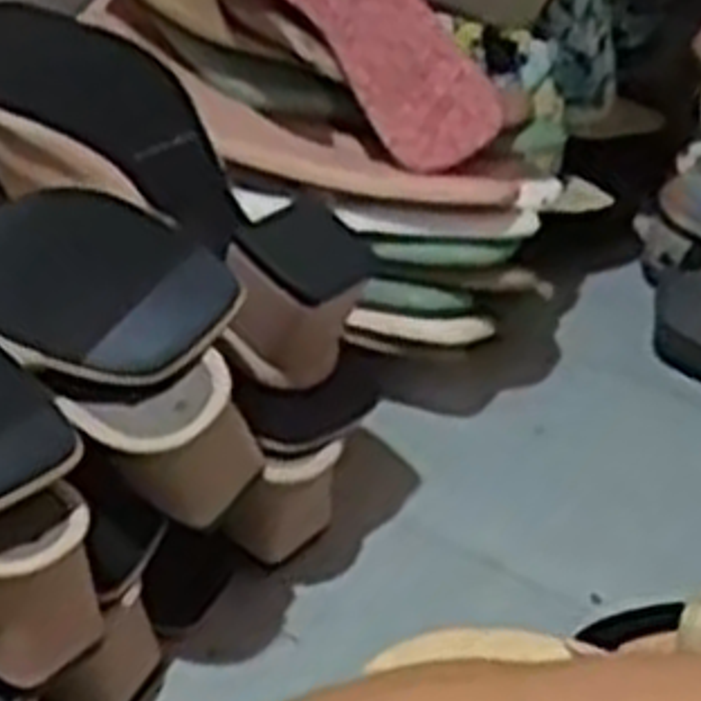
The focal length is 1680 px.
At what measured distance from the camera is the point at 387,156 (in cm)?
82.0

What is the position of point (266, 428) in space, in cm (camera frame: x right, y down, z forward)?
(-3.5, 3.2, 70.1)

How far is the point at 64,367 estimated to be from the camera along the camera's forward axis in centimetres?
64.6

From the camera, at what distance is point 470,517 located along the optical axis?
78.5 centimetres

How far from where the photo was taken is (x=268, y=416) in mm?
703

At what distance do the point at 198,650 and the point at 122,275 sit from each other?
0.550 ft

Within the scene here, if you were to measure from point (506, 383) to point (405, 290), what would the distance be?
0.279ft

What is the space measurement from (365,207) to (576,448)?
0.16m

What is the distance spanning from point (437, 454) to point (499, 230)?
113mm

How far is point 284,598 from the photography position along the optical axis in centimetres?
75.1

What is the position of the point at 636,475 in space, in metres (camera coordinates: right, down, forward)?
(0.137, 0.060, 0.817)

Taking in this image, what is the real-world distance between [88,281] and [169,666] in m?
0.17

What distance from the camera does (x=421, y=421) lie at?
838 millimetres

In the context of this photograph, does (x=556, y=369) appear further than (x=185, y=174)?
Yes

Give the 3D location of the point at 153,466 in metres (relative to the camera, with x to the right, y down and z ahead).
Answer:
(-0.079, 0.046, 0.667)

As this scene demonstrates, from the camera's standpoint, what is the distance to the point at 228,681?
716mm

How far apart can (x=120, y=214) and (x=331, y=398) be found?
11.9cm

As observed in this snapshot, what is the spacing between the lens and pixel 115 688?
0.70m

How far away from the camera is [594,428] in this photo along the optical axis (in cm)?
84.3
